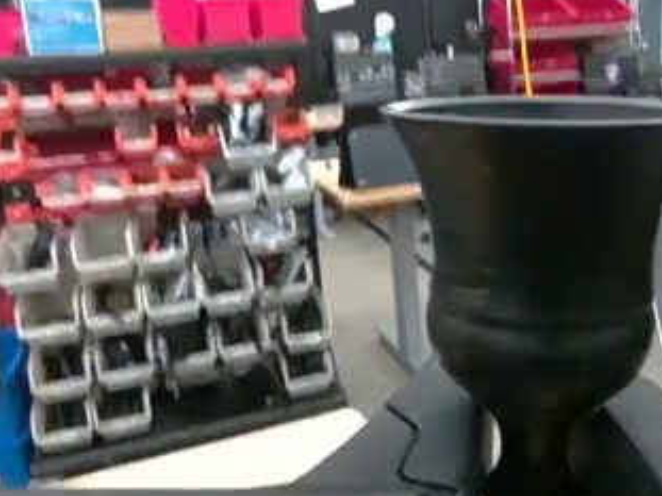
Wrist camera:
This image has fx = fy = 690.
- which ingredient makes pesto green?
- Basil
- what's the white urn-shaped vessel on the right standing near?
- It's black, not white; it's near a rack of bins.
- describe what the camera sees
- A black urn-shaped vessel stands close to the camera on the right, with a rack of red and grey parts bins on the left and a workshop area behind.
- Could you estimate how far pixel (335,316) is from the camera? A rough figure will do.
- 3.3 meters
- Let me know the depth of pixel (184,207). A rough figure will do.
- 2.1 meters
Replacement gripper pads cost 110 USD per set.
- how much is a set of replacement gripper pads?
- 110 USD
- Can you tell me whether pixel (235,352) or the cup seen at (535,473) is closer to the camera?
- the cup seen at (535,473)
